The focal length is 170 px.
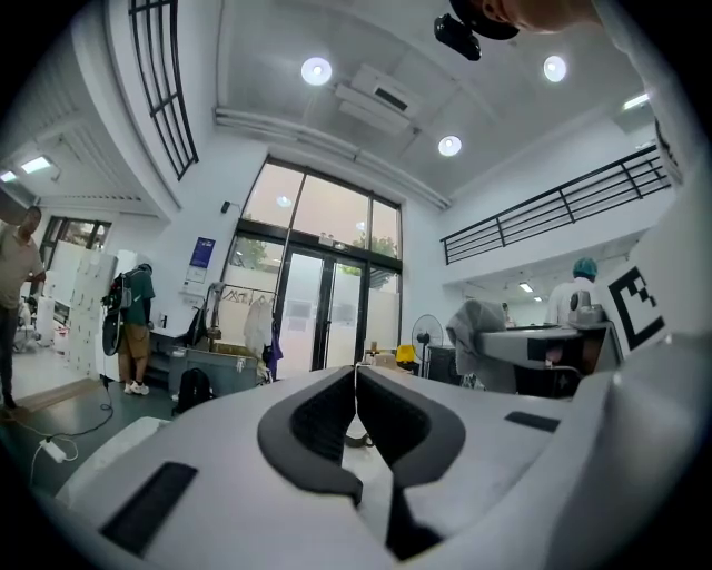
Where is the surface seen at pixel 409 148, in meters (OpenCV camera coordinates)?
(1.271, -3.114, 3.140)

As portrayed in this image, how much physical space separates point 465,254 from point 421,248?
1.156m

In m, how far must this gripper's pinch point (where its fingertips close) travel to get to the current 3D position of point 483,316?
0.137

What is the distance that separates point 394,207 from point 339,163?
1832 mm

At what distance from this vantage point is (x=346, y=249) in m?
3.297

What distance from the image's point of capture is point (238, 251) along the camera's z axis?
246.1cm

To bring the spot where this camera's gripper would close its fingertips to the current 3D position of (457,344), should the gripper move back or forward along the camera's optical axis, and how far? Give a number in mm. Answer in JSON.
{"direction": "forward", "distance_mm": 54}

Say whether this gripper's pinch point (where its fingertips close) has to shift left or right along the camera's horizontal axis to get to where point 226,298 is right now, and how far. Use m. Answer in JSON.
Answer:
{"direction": "left", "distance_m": 1.846}

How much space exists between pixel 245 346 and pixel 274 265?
137.5cm

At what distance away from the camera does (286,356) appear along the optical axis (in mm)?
2514

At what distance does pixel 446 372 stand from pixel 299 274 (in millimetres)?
3289

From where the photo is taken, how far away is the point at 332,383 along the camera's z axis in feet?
0.266

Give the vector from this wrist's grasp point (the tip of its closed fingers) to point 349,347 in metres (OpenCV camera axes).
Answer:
(-0.091, 1.125, 2.902)

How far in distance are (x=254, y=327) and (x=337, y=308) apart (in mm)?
1452

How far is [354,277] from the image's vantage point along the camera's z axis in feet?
10.939

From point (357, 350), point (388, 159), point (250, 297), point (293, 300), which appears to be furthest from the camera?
point (388, 159)

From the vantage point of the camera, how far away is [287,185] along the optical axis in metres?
3.013

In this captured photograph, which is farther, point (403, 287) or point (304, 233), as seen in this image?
point (403, 287)

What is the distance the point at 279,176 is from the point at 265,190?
49.7 cm

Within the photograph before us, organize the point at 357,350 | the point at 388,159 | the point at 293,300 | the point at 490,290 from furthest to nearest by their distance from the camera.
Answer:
the point at 490,290 > the point at 388,159 > the point at 357,350 > the point at 293,300

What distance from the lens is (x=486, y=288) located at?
4.060 metres

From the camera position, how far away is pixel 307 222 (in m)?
3.067

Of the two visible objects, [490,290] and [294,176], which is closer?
[294,176]

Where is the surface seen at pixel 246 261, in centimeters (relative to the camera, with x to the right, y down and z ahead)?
(-178.3, -38.8, 249.9)

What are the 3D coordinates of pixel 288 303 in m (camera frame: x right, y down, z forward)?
(-1.095, 0.316, 2.697)

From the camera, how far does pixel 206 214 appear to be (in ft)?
6.589
